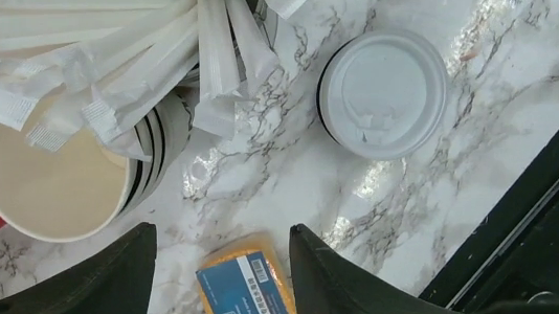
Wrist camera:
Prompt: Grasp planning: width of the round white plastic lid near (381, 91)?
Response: Approx. 3.7 in.

